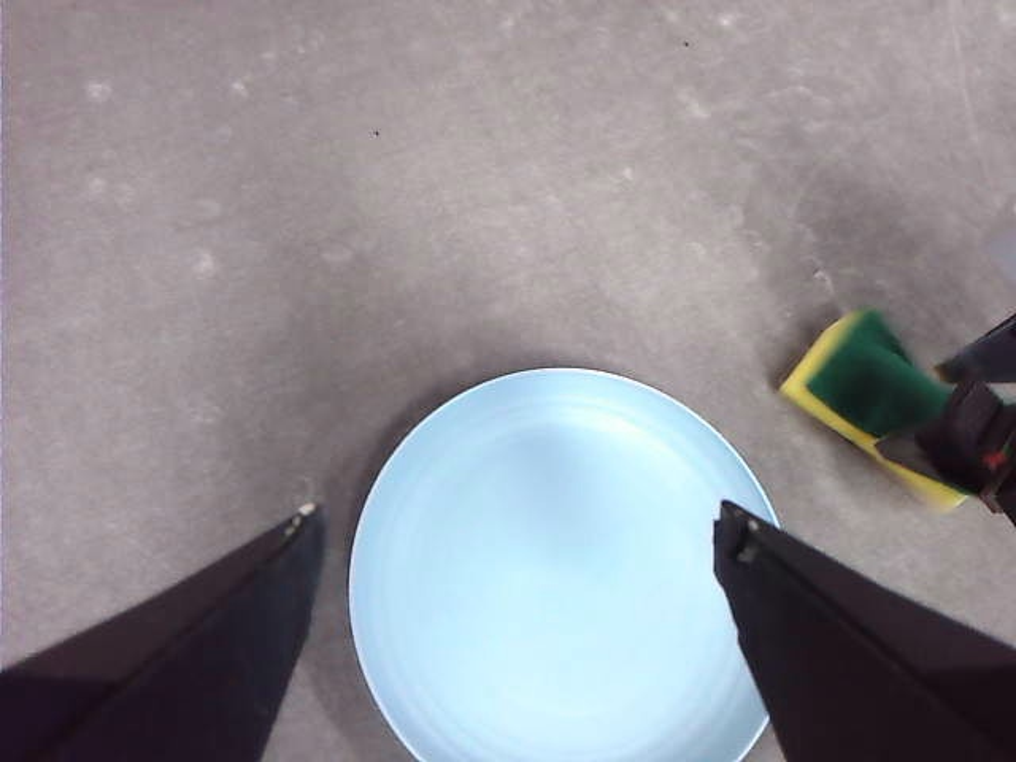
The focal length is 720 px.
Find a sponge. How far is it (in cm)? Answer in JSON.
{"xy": [854, 380], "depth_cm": 38.3}
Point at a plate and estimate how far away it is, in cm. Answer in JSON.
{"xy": [542, 615], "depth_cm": 33.7}
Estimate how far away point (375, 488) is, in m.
0.331
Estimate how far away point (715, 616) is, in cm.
34.4
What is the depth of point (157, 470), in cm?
35.1
